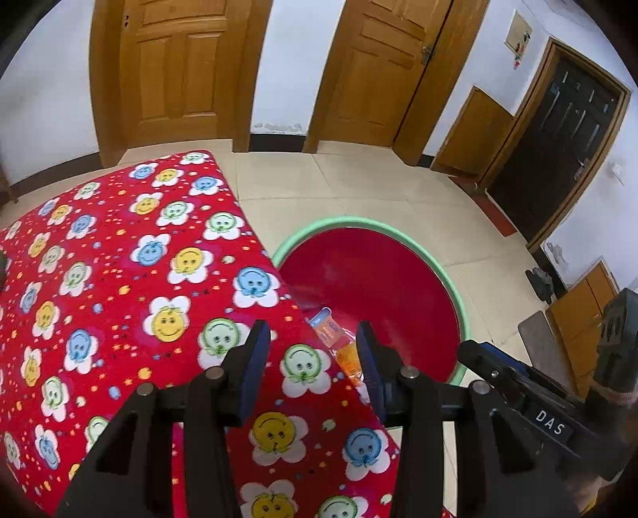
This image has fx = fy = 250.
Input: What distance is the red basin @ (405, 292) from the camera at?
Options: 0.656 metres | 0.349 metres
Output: 0.349 metres
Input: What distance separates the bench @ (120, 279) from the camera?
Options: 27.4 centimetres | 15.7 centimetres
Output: 15.7 centimetres
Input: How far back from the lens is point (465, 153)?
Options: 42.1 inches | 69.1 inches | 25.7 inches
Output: 69.1 inches
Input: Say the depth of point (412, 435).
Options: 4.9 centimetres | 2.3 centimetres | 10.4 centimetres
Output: 4.9 centimetres
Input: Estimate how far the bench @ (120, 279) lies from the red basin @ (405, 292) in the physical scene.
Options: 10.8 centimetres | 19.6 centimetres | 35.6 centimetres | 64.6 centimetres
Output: 35.6 centimetres
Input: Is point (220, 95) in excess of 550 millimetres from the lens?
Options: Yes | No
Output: Yes
